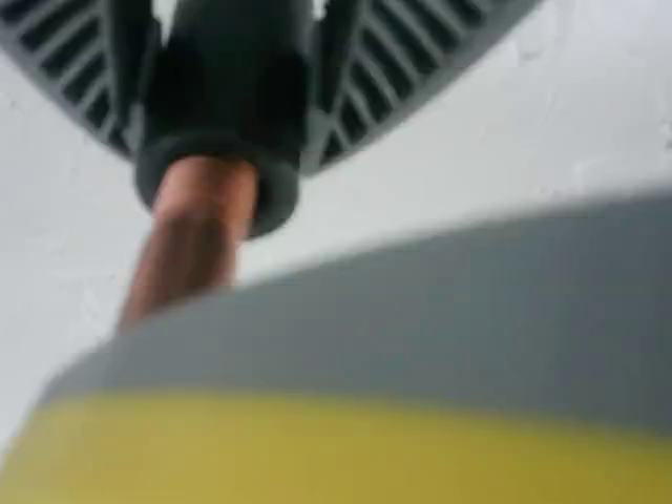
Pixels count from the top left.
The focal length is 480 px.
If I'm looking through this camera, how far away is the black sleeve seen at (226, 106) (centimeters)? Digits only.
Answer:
5.4
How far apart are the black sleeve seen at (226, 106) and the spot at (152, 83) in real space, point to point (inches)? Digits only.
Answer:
0.4
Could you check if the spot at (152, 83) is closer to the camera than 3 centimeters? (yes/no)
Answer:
No.
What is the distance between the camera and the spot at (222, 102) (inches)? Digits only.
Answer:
2.1
